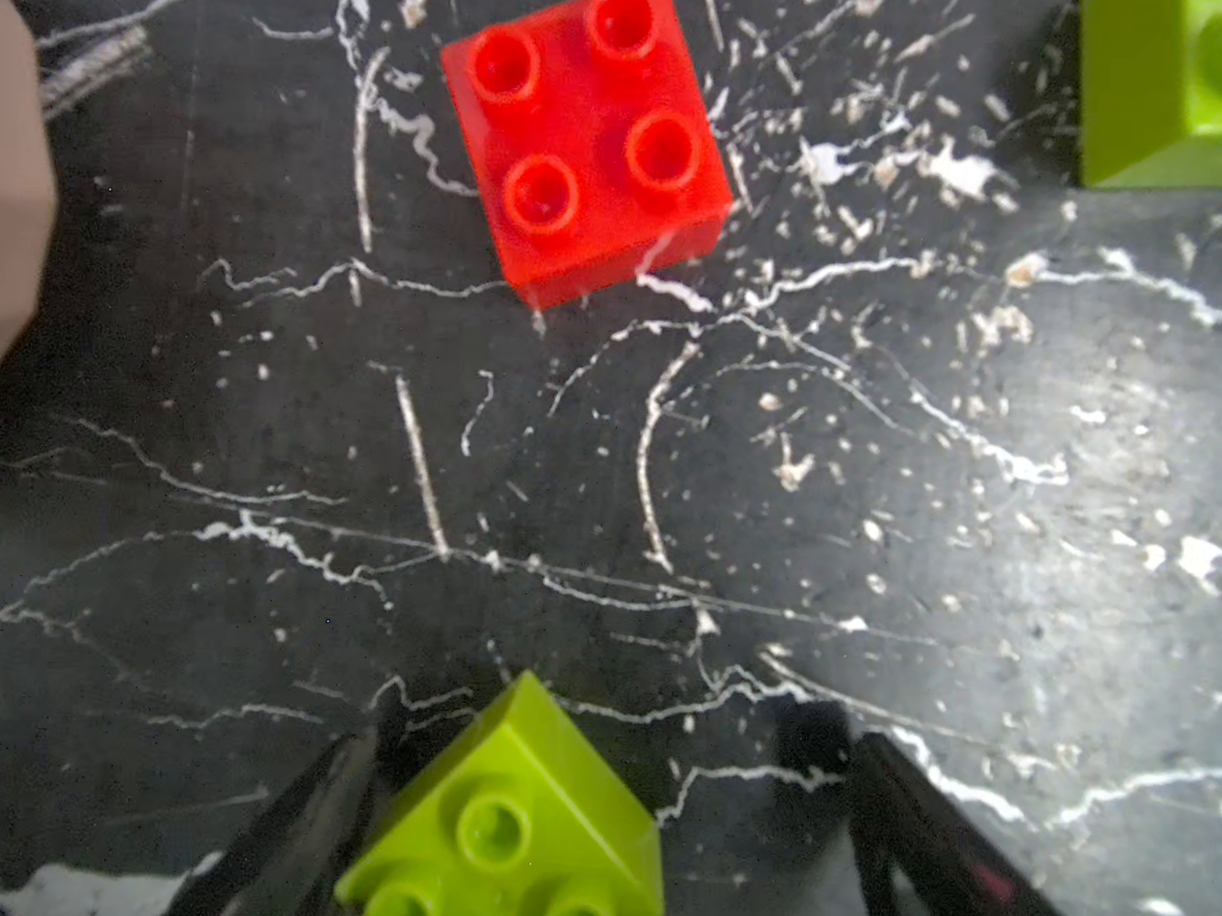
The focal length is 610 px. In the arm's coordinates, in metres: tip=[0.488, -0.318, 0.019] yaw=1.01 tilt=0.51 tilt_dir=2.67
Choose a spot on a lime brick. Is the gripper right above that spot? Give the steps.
Lime brick: pixel (507, 844)
Going straight down, the gripper lands at: (614, 769)
Gap right in the picture ≈ -0.014 m
Gap up in the picture ≈ 0.000 m
Picture right, in the arm's axes = (cos(yaw), sin(yaw)) = (cos(1.01), sin(1.01)) = (0.532, 0.847)
Picture up, in the arm's axes = (-sin(yaw), cos(yaw)) = (-0.847, 0.532)
Move = gap right · picture right + gap up · picture up = -0.014 · (0.532, 0.847) + 0.000 · (-0.847, 0.532) = (-0.007, -0.012) m
New position = tip + move = (0.488, -0.318) + (-0.007, -0.012) = (0.481, -0.330) m
Distance to move = √((-0.007)² + (-0.012)²) = 0.014 m
Lined up (within 0.02 m)? 0.014 < 0.02, so yes
